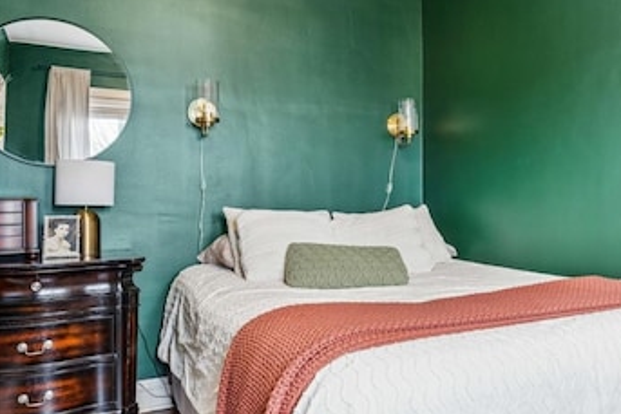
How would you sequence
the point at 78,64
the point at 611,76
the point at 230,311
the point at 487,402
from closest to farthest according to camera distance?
the point at 487,402 < the point at 230,311 < the point at 611,76 < the point at 78,64

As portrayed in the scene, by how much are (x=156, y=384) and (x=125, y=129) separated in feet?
4.29

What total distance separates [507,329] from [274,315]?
66cm

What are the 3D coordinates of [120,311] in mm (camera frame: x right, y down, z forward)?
(-784, 445, 2567)

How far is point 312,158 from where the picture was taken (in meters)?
3.45

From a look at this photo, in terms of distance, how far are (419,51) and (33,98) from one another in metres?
2.19

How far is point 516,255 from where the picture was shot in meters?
2.92

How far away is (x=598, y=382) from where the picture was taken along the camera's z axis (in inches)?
55.9

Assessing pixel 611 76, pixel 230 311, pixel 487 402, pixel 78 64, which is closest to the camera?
pixel 487 402

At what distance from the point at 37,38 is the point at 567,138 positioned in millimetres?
2538

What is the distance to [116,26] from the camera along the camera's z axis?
308 cm

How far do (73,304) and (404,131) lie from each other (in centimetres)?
206

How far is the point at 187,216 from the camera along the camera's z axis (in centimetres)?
318

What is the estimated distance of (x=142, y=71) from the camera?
3.12 metres

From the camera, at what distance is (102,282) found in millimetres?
2541

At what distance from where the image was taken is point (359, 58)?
3.58 m

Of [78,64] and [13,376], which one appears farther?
[78,64]

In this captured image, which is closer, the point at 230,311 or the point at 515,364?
the point at 515,364

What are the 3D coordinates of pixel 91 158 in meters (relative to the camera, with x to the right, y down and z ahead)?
(-1.05, -0.23, 3.02)

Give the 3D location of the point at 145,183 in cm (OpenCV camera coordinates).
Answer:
(-82, -12, 312)

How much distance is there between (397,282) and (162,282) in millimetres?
1335

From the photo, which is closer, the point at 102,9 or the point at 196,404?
the point at 196,404

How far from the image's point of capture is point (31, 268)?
2404mm
